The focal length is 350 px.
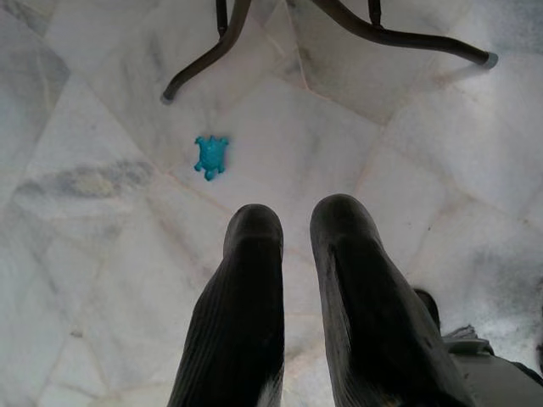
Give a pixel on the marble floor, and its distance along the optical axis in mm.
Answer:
[103,170], 790 mm

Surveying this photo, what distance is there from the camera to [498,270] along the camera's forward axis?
59.3cm

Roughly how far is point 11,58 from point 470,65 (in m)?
1.078

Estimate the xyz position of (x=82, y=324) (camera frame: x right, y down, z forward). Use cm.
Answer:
(-45.0, 27.9, 79.8)

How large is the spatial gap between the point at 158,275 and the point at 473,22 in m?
0.790

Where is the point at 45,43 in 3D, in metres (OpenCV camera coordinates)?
(-0.584, -0.408, 0.864)

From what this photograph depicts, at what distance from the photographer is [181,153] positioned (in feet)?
2.415

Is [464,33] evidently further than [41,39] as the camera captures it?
No

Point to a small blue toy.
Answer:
(209,156)

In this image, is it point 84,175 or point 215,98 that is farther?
point 84,175

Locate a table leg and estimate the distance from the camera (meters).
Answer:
(213, 51), 0.571 meters

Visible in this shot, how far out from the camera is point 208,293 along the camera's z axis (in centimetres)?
7.3

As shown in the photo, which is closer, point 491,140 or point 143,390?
point 491,140

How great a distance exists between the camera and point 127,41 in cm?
80.6

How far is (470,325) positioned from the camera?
1.968 ft

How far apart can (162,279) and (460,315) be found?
58.6 centimetres

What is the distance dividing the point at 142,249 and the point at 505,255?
70.8 cm

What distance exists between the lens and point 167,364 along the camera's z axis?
2.424 feet

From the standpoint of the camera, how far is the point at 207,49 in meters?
0.731

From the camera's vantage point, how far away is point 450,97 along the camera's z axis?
2.037 feet
